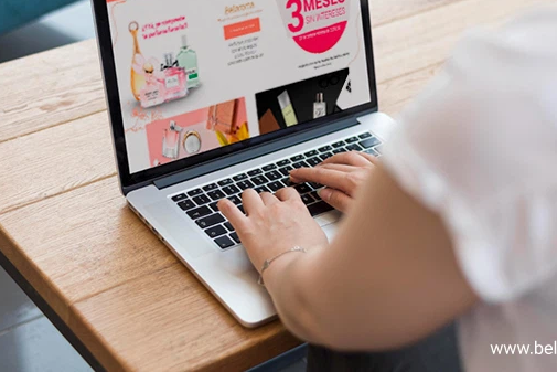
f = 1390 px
Which is more close to camera, the laptop @ (235, 88) or the silver bracelet @ (274, 258)? -> Going with the silver bracelet.
